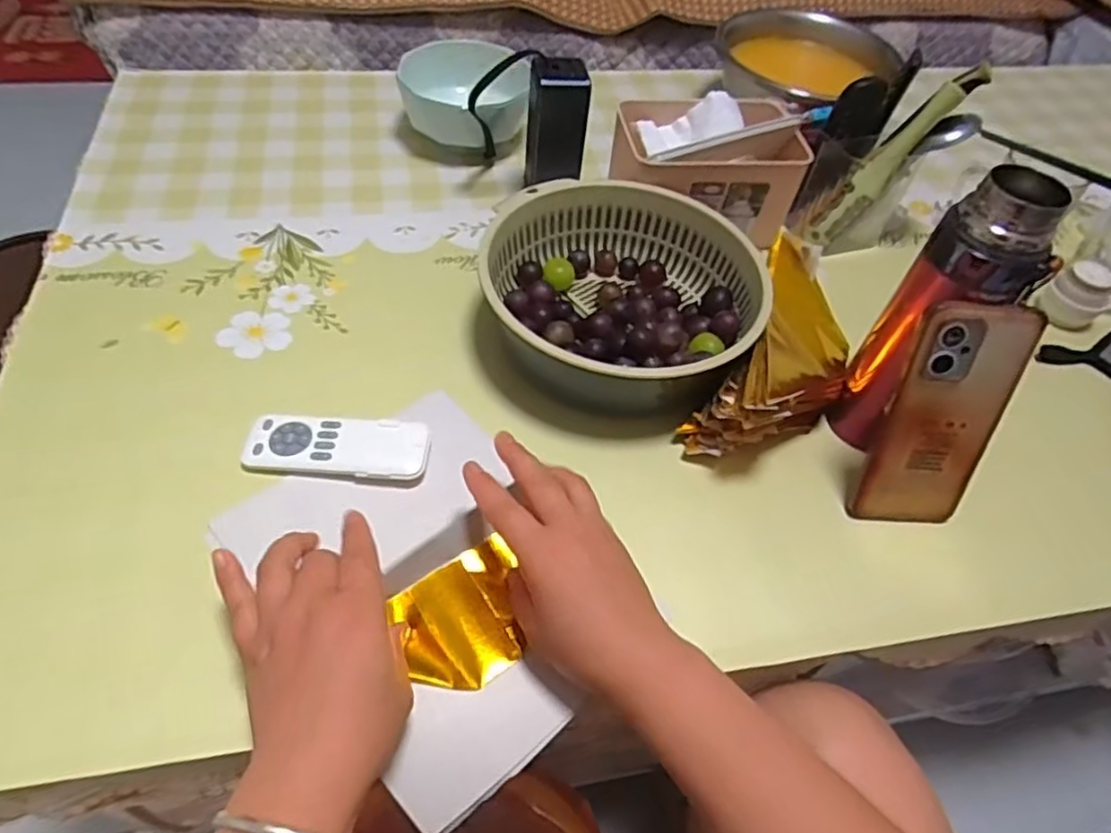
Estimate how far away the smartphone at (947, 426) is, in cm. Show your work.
Edge pixels: (992, 305), (899, 522)
True size across the line of sight ≈ 15.5 cm
Size in the image = √((992 − 899)² + (522 − 305)²) = 236 px
Focal length ≈ 690 px
Depth = focal length × true size / size in the image = 690 × 15.5 / 236 = 45.3 cm
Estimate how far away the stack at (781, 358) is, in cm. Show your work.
Edge pixels: (801, 241), (689, 457)
True size across the line of sight ≈ 18.7 cm
Size in the image = √((801 − 689)² + (457 − 241)²) = 243 px
Depth = focal length × true size / size in the image = 690 × 18.7 / 243 = 53.1 cm
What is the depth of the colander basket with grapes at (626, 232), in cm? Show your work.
Edge pixels: (480, 288), (771, 288)
True size across the line of sight ≈ 24.1 cm
Size in the image = 771 − 480 = 291 px
Depth = focal length × true size / size in the image = 690 × 24.1 / 291 = 57.1 cm
